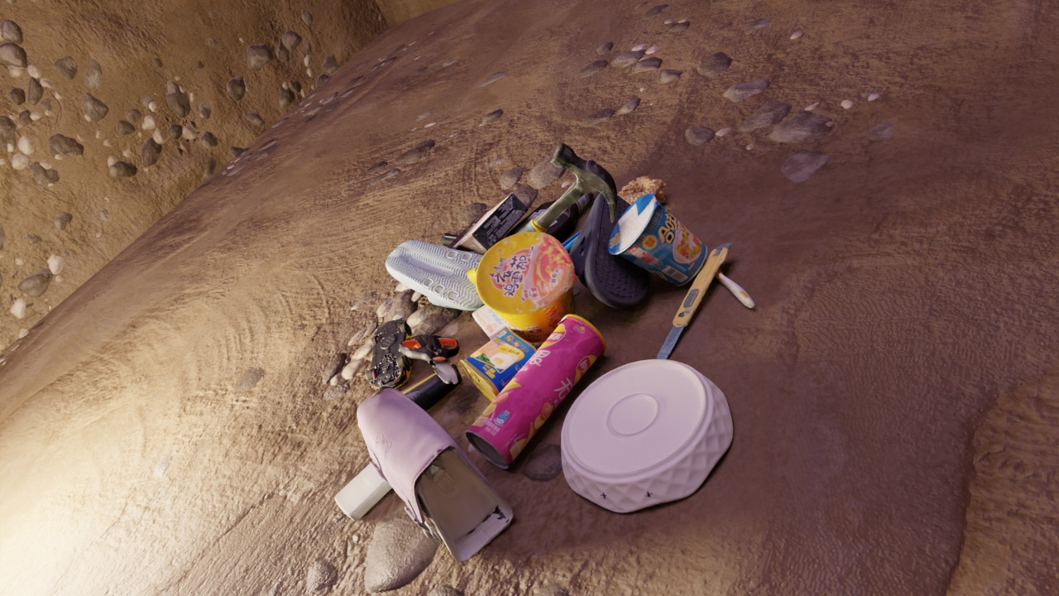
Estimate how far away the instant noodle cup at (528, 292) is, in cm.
108.5
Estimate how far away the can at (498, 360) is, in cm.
105.2
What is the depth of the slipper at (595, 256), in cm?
112.6
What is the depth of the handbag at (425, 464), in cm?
89.6
